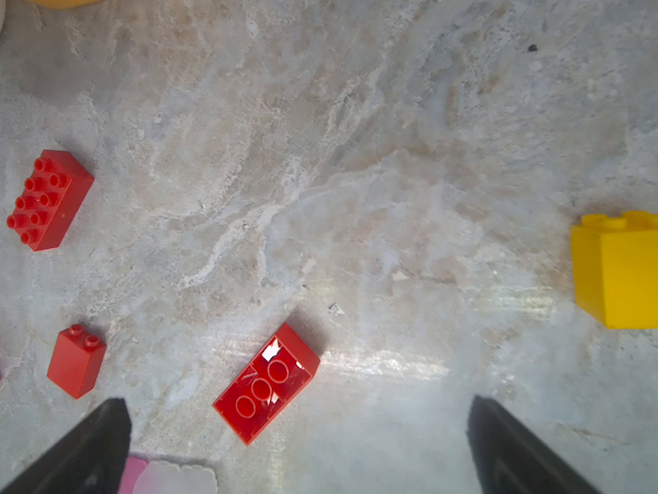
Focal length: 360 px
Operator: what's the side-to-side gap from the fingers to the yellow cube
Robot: 0.141 meters to the right.
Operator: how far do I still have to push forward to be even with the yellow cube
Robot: 0.060 meters.
